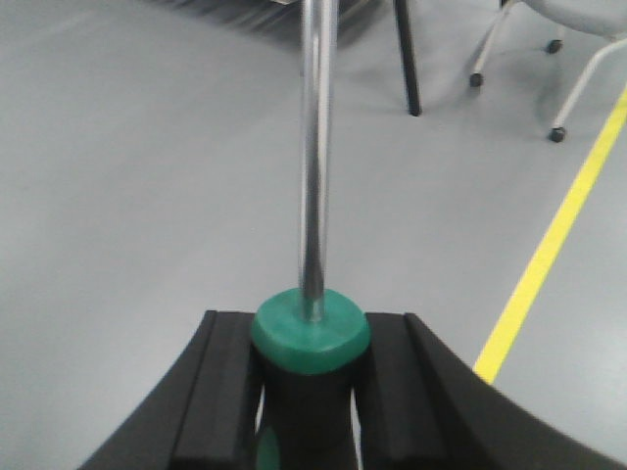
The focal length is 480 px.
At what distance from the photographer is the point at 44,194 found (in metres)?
1.742

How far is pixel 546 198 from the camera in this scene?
5.385 feet

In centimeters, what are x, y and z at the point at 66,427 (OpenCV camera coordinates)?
(-60.6, 51.8, 119.7)

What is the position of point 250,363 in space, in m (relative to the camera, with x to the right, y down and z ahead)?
(-0.012, 0.029, 0.096)

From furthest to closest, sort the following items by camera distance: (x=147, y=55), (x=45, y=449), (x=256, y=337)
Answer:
(x=147, y=55) > (x=45, y=449) > (x=256, y=337)

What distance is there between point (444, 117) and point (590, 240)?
28.71 inches

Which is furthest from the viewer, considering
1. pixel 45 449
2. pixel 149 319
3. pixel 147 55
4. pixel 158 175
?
pixel 147 55

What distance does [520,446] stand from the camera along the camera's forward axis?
70 millimetres

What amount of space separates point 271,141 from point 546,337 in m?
1.160

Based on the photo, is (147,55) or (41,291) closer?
(41,291)

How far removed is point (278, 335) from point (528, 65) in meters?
2.410

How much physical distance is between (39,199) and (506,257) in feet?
5.190

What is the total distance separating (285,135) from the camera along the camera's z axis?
75.37 inches

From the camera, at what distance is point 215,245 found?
61.21 inches

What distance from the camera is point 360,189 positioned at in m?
1.698

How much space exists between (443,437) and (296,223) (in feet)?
5.001

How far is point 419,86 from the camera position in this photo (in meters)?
2.103

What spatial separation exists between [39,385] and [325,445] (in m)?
1.420

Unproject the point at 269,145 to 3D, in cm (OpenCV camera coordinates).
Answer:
(-16.7, -27.9, 187.7)

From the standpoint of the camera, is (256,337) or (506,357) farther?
(506,357)

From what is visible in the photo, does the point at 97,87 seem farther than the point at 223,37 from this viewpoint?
No

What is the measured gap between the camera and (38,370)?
4.260ft

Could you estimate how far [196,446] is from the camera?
7.6cm
